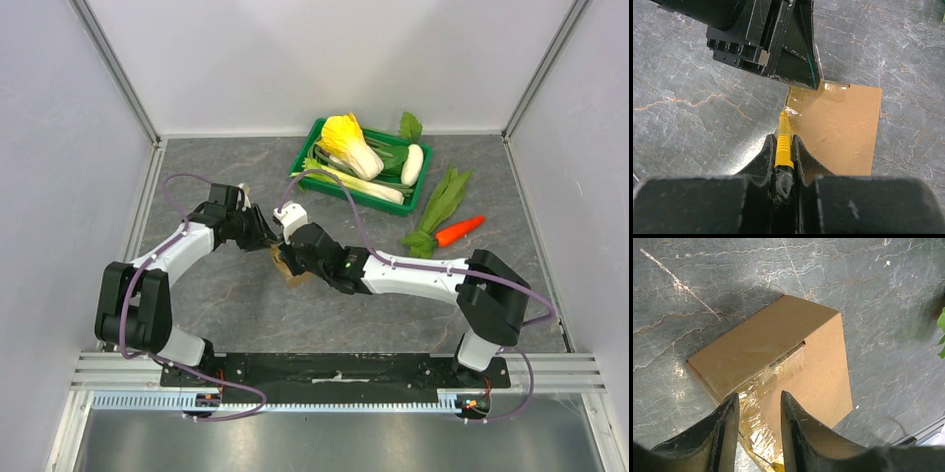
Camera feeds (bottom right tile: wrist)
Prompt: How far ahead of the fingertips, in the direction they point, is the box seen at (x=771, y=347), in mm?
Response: 35

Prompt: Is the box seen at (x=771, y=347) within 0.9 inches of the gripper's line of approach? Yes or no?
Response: Yes

